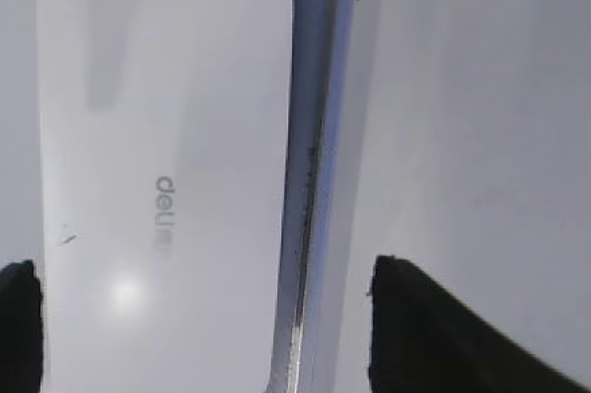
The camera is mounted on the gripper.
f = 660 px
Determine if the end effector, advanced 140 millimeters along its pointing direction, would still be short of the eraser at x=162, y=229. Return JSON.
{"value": false}
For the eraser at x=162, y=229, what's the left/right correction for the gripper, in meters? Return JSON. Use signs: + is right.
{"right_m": -0.011}
